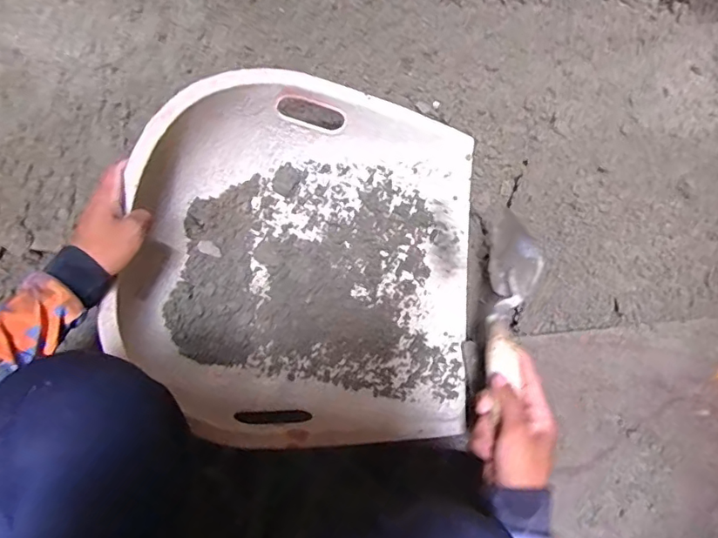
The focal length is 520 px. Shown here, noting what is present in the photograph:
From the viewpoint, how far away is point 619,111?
2.313 feet

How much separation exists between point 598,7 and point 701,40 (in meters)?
0.15

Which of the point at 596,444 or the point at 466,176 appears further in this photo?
the point at 466,176

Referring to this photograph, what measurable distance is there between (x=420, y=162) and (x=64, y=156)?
44.8 cm

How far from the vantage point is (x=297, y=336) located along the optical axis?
2.074ft

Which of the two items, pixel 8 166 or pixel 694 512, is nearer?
pixel 694 512

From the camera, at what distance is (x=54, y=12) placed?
662 millimetres

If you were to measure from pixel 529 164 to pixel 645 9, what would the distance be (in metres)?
0.29

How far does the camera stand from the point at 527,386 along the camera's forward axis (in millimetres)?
492

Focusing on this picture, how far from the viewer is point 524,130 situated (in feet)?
2.37

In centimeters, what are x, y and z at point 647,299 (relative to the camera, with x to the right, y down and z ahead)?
(35.2, 3.8, 63.1)

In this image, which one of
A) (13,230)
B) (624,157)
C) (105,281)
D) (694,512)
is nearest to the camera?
(105,281)

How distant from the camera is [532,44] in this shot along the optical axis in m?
0.74

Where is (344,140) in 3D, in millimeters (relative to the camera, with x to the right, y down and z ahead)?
(-19, -165, 671)

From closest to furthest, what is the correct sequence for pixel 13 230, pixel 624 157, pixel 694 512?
pixel 694 512 → pixel 13 230 → pixel 624 157

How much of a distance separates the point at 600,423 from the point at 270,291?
1.362 ft

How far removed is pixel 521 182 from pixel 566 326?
0.684 ft

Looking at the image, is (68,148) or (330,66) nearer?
(68,148)

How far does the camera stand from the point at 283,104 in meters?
0.69

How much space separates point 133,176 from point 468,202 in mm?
401

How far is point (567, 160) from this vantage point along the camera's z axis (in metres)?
0.69

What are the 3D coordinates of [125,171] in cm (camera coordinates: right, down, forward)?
(-22.8, -9.4, 50.5)

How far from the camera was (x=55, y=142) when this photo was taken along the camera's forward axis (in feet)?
2.12
